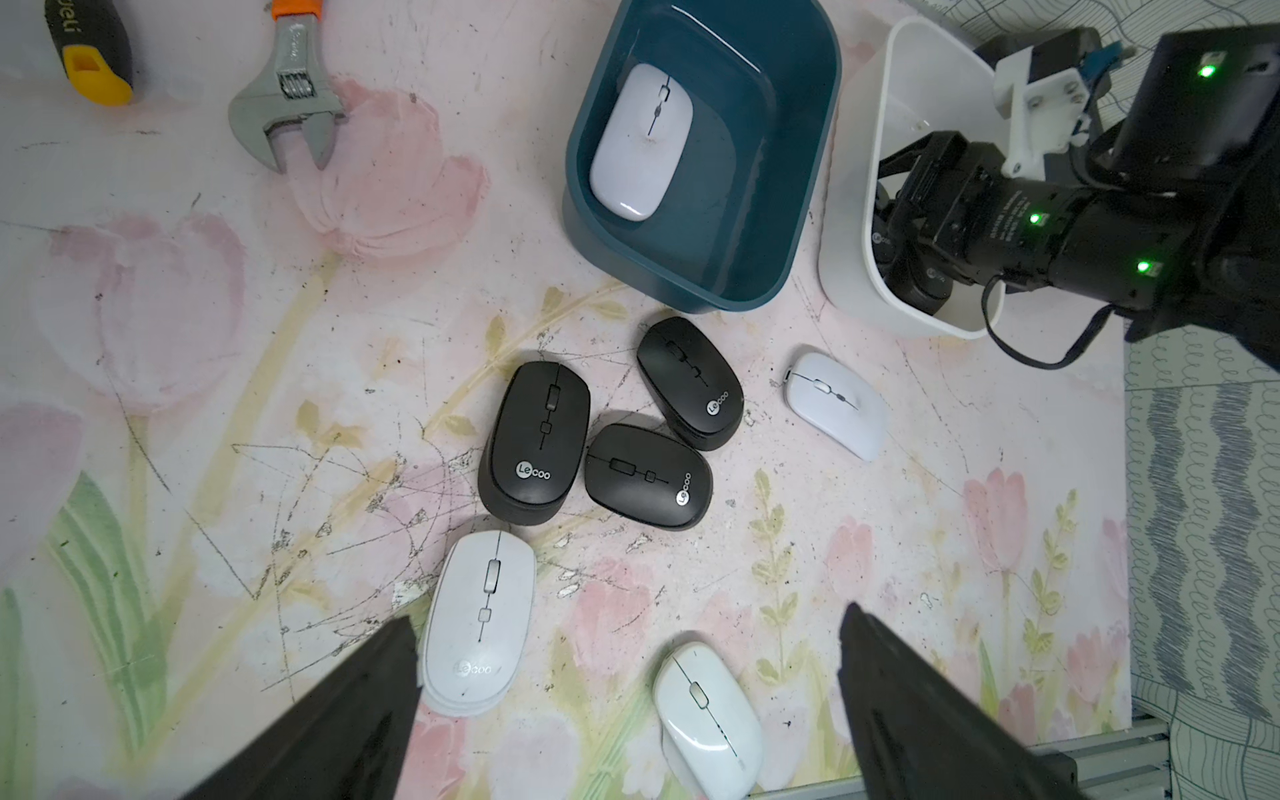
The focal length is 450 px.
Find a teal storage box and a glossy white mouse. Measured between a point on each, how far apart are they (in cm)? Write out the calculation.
Teal storage box: at (749, 54), depth ≈ 37.6 cm
Glossy white mouse: at (833, 398), depth ≈ 36.7 cm
Offset across the image ≈ 27.8 cm
Depth offset = 37.6 − 36.7 = 0.9 cm
Straight-line distance = √(offset across the image² + depth offset²) = √(27.8² + 0.9²) = 27.8 cm
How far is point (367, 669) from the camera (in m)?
0.080
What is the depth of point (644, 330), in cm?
33.7
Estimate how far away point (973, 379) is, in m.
0.470
